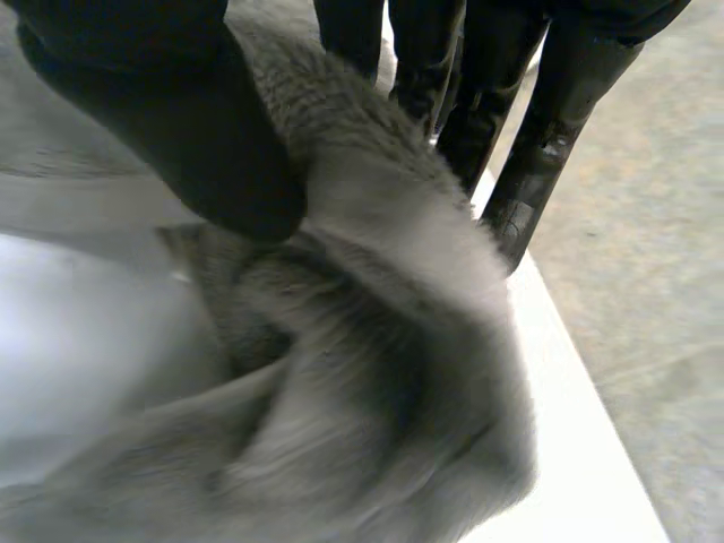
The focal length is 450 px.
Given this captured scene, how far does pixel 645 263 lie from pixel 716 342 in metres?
0.134

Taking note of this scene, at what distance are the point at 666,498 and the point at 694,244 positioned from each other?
0.331 meters

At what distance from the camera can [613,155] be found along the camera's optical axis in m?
0.705

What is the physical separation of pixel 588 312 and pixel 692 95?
354 millimetres

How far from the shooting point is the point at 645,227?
648 millimetres

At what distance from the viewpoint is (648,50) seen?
0.713 m

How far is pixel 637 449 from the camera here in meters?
0.582

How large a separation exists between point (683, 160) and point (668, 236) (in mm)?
117

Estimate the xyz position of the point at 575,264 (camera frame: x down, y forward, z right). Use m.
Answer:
(-0.006, 0.701, 0.343)

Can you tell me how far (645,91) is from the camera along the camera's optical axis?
0.698 metres

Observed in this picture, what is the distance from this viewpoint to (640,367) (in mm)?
605

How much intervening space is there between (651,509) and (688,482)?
5.6 centimetres

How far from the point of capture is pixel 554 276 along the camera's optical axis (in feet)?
2.350

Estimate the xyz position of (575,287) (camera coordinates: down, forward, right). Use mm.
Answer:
(31, 691, 338)

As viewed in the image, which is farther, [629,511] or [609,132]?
[609,132]

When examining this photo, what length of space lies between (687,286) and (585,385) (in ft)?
0.621

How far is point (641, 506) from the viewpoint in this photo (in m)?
0.532

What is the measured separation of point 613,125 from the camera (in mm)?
718

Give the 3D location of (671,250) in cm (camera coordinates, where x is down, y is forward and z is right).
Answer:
(-2.4, 61.9, 43.9)
